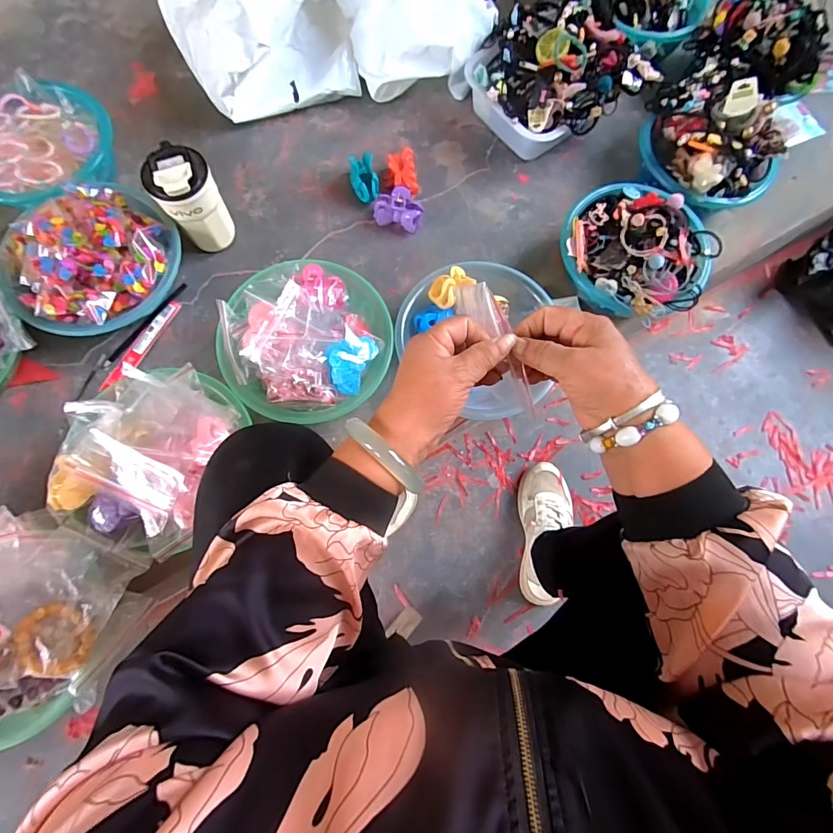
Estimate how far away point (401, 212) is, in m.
0.679
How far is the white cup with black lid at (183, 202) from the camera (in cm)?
62.8
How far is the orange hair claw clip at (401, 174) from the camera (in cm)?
72.3
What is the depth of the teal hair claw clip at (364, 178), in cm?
70.5
